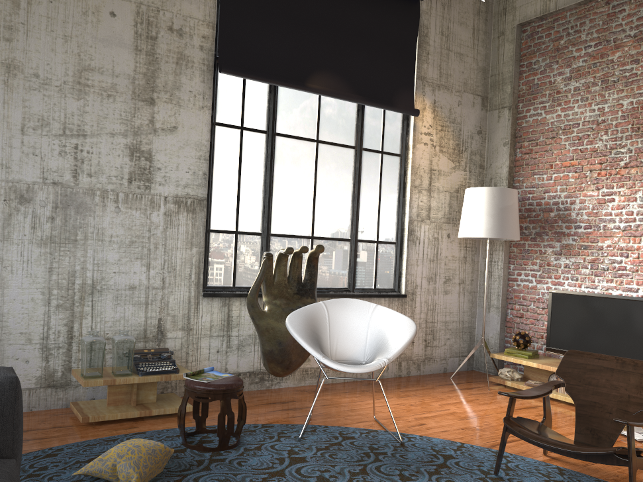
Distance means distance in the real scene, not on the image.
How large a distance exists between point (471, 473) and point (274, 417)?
176cm

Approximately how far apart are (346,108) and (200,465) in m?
4.16

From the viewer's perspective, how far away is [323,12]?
620 centimetres

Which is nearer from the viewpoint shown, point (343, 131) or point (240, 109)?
point (240, 109)

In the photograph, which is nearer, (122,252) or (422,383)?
(122,252)

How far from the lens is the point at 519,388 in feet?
21.5

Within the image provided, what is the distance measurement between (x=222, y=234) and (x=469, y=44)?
13.3 feet

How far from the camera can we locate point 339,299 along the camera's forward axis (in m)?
5.05

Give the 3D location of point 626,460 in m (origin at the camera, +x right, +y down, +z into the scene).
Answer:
(1.73, 1.24, 3.30)

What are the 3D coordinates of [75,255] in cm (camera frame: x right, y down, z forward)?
(-207, 13, 491)

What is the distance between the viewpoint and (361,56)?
6.48 metres

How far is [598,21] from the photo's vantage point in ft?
21.4

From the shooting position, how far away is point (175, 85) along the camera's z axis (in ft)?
17.6

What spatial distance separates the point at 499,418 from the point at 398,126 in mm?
3470

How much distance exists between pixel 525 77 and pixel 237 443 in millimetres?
5602

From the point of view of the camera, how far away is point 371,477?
3713 mm

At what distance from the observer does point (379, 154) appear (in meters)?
6.80

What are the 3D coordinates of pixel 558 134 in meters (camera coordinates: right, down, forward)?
(2.74, -1.24, 6.84)

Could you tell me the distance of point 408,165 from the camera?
6.96m

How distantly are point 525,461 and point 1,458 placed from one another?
336 cm

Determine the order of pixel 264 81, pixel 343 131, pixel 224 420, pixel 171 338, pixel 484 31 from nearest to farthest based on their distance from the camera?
1. pixel 224 420
2. pixel 171 338
3. pixel 264 81
4. pixel 343 131
5. pixel 484 31

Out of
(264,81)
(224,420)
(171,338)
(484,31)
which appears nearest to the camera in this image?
(224,420)
